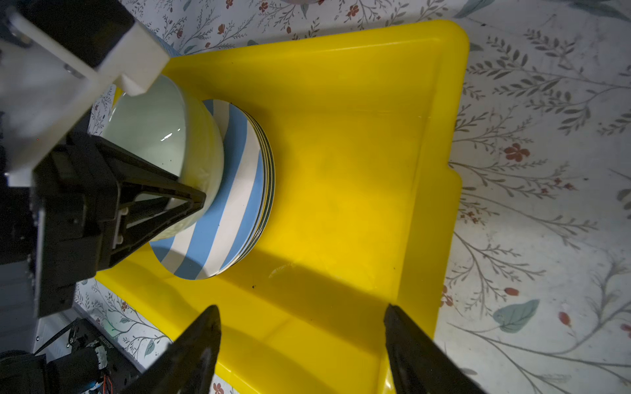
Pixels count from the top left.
The spot at x=223, y=285 and the spot at x=58, y=263: which of them is farther from the lens?
=> The spot at x=223, y=285.
The spot at x=427, y=349 — depth?
=> 0.067 m.
Is the spot at x=350, y=180 located more distant from the camera compared to the spot at x=165, y=340? Reply YES or NO.
=> NO.
How much distance separates the camera from the spot at x=172, y=143?
=> 0.280 m.
What depth would a depth sensor at the camera report for the spot at x=431, y=286?
=> 0.113 m.
